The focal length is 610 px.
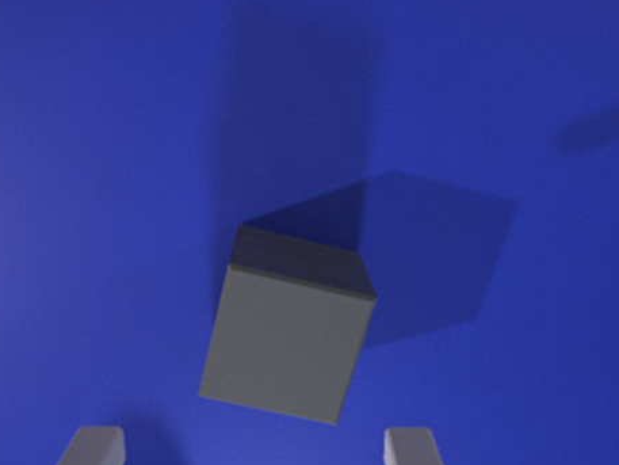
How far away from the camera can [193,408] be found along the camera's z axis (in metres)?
0.259

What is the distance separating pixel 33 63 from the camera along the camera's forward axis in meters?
0.217

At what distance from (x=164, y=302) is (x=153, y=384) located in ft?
0.125

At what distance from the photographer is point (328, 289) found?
0.194 metres

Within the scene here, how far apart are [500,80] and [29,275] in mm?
197

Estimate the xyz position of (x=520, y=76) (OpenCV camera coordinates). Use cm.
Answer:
(7.7, -5.7, 22.6)

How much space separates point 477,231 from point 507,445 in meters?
0.101

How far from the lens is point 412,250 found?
0.243 m

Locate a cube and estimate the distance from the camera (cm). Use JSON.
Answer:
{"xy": [289, 326], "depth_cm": 19.6}

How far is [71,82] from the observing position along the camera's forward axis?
0.219 m

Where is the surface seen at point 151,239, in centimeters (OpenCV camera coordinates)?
(-6.3, 0.3, 23.7)

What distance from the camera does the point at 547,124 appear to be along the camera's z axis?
0.761 feet

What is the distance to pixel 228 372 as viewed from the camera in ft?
0.657

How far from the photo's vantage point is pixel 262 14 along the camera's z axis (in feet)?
0.709

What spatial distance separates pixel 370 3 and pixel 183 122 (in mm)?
80
